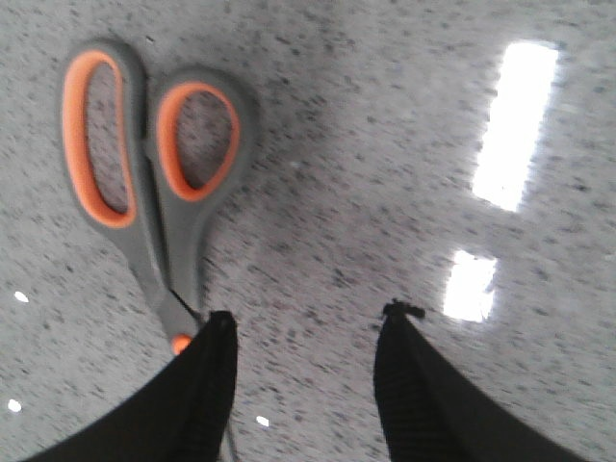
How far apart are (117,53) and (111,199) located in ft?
0.19

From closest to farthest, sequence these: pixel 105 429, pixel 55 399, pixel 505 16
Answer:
pixel 105 429, pixel 505 16, pixel 55 399

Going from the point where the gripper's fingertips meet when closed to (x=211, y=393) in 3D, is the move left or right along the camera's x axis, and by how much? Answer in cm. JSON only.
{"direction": "left", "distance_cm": 1.7}

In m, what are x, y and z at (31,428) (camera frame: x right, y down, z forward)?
(-0.133, 0.104, 0.229)

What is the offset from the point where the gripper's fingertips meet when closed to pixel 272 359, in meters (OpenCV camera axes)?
(-0.014, 0.028, 0.080)

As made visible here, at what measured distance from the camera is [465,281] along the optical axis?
6.89 inches

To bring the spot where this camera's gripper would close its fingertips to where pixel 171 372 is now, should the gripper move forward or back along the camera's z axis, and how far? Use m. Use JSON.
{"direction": "back", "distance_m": 0.033}

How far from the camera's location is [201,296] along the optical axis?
0.639ft

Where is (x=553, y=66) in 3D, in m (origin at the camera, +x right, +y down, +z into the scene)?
(0.080, -0.047, 0.155)

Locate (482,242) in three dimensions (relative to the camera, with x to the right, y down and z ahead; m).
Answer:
(0.062, 0.011, 0.171)

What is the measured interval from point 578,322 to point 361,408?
0.289 ft

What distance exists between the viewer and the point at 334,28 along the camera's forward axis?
0.17 metres

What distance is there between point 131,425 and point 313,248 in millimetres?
120

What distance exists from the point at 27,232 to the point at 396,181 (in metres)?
0.16

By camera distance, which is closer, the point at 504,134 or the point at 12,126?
the point at 504,134

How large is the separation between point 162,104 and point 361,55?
0.07 metres

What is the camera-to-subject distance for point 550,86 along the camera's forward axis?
15.7 cm

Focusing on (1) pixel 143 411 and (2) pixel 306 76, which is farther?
(2) pixel 306 76

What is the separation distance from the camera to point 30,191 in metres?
0.20

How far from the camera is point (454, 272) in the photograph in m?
0.17

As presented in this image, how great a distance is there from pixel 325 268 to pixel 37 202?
4.92 inches

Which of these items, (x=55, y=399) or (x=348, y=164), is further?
(x=55, y=399)

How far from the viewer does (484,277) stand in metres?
0.17

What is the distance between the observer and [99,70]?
0.18m

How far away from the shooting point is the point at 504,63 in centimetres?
15.8

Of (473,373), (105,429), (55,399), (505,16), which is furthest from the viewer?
(55,399)

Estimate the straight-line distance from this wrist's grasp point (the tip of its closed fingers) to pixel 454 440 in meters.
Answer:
0.05
